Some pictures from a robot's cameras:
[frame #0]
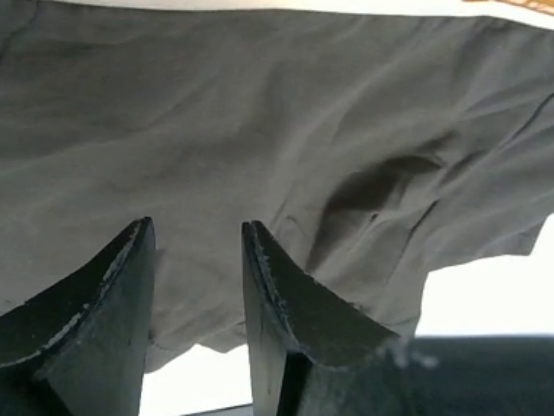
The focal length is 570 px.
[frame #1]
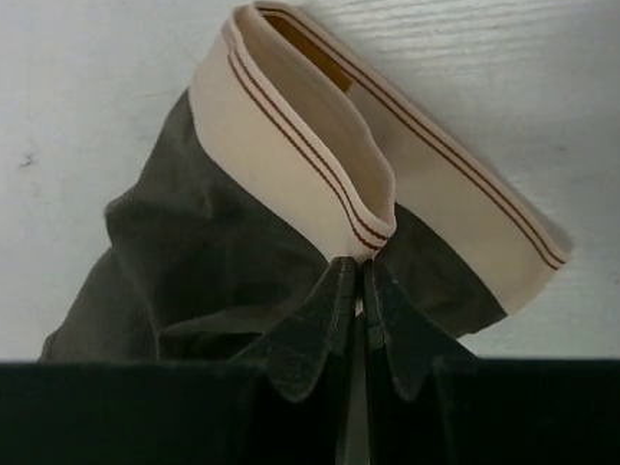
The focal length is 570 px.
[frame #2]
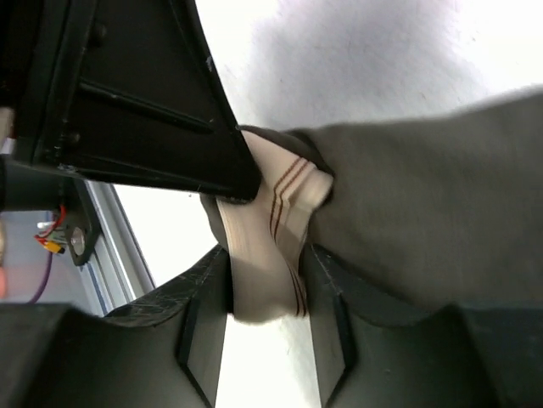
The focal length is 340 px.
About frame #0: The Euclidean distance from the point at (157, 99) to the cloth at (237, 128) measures three centimetres.
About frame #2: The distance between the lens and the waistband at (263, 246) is fourteen centimetres.
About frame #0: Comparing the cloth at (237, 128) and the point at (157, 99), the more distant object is the cloth at (237, 128).
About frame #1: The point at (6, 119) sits thirty-two centimetres from the camera.
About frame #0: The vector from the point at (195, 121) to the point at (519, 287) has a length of thirty-six centimetres.
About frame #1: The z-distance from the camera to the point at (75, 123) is thirty centimetres.
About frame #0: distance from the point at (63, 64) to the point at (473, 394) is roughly thirteen centimetres
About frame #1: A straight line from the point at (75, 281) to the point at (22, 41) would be fourteen centimetres long.
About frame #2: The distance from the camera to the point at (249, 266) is fourteen centimetres.
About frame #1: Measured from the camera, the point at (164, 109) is twenty-eight centimetres away.
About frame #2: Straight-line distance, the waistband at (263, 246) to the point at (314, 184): three centimetres.
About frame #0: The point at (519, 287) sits forty-six centimetres from the camera.
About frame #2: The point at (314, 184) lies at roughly fourteen centimetres from the camera.
